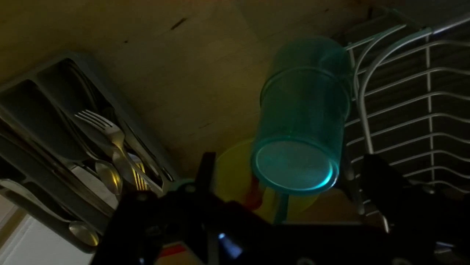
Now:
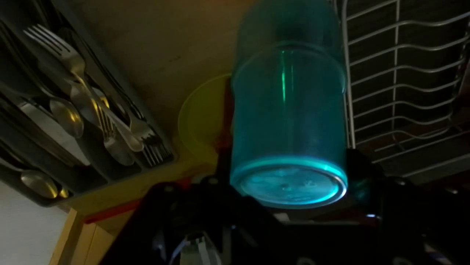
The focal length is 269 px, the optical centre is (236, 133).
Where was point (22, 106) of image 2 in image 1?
[72, 169]
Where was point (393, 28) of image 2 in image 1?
[425, 98]
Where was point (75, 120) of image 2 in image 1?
[115, 178]
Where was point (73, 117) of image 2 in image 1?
[114, 176]
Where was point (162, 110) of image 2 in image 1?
[193, 169]
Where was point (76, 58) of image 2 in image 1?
[116, 132]
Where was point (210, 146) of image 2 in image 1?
[238, 202]
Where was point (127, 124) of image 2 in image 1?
[160, 185]
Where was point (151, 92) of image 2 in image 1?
[183, 154]
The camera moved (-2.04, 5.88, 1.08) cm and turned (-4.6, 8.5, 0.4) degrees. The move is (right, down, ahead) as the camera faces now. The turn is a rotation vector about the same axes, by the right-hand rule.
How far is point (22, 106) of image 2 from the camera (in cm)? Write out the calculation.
Match in image 1: (72, 169)
Lens distortion: small
Corrected for the turn = (72, 169) rotated by (4.6, -8.5, -0.4) degrees = (13, 151)
Shift in y = 151 - 106 = 45 px
Pixels from centre = 151 - 133 = 18 px
Depth = (focal length * move down - pixels from centre * move ahead) / shift = (269 * 5.88 - 18 * 1.08) / 45 = (1581.72 - 19.44) / 45 = 1562.28 / 45 = 34.7 cm
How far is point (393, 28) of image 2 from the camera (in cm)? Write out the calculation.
Match in image 1: (425, 98)
Lens distortion: small
Corrected for the turn = (425, 98) rotated by (4.6, -8.5, -0.4) degrees = (372, 79)
Shift in y = 79 - 28 = 51 px
Pixels from centre = 79 - 133 = -54 px
Depth = (focal length * move down - pixels from centre * move ahead) / shift = (269 * 5.88 - (-54) * 1.08) / 51 = (1581.72 - (-58.32)) / 51 = 1640.04 / 51 = 32.2 cm
